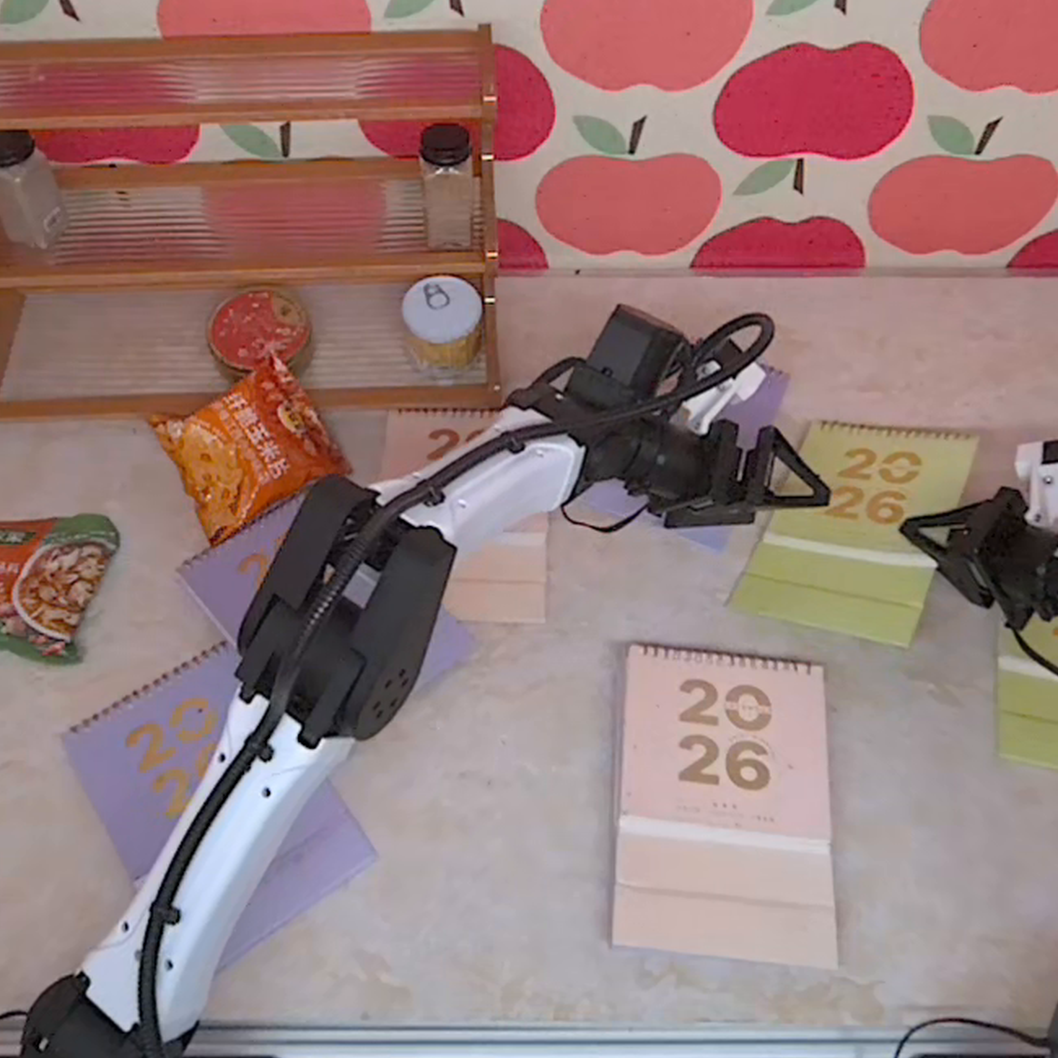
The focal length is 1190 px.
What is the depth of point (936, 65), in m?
1.09
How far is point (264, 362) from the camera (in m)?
1.08
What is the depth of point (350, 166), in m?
1.15
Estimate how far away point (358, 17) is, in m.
1.05
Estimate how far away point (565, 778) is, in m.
0.90
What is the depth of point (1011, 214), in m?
1.22
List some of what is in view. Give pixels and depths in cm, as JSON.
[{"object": "green snack bag", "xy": [34, 585], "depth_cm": 98.0}, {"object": "red round tin can", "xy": [251, 323], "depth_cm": 113.5}, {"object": "yellow pull-tab can", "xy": [440, 313], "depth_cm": 111.7}, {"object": "wooden three-tier shelf rack", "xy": [129, 223], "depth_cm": 116.9}]
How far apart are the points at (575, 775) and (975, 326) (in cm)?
62.8
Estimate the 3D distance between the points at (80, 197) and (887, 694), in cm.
86.8
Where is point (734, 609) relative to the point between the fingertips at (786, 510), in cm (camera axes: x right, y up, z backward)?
-4.0, -8.4, -1.5
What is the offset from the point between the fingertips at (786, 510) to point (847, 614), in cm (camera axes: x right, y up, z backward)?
4.7, -8.4, 0.7
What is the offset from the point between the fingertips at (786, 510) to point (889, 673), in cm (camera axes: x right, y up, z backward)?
7.6, -12.8, 2.3
